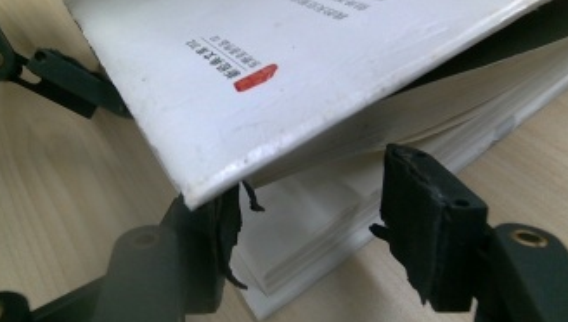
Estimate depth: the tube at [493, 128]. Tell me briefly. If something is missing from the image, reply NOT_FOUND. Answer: NOT_FOUND
At what distance from the camera does the spot at pixel [262, 51] appear? Tell me briefly. Answer: About 0.086 m.
Give the pixel coordinates of the page block. If something is missing from the image, reply NOT_FOUND. Answer: [319, 222]
Estimate the camera's range to the spot at pixel [269, 63]. Tell me briefly. Answer: About 0.082 m.
